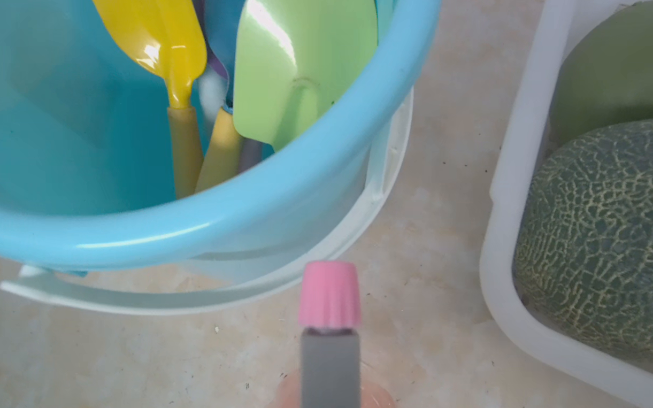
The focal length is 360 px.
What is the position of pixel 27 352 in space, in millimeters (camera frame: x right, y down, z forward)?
(-229, 106, 268)

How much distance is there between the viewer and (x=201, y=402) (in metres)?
0.25

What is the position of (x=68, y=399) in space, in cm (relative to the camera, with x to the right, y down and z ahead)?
(-18.9, 13.4, 25.5)

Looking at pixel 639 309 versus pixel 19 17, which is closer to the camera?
pixel 639 309

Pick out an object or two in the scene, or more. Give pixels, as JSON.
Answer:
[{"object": "pink nozzle", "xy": [330, 295]}]

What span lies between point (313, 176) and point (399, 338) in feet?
0.62

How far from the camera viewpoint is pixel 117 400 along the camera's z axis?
9.93 inches

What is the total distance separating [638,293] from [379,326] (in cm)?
15.0

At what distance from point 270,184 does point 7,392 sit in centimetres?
30.5

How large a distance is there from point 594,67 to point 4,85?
1.014 ft

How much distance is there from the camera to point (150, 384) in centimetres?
25.4

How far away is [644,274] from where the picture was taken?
150mm

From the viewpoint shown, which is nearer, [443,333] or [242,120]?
[242,120]

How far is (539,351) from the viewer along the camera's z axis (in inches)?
6.01

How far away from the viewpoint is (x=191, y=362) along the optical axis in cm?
25.7

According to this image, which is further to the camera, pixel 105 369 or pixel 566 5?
pixel 105 369

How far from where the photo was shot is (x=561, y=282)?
173 millimetres

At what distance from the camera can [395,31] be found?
4.41 inches
